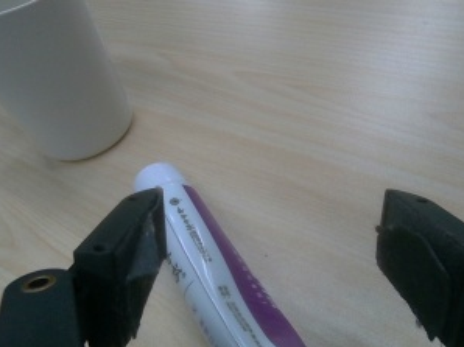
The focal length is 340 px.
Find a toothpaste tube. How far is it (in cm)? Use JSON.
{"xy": [254, 339], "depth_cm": 11.3}
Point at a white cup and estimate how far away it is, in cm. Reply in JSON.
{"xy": [27, 42], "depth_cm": 16.5}
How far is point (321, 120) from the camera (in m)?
0.220
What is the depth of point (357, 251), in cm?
16.0
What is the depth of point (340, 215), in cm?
17.4
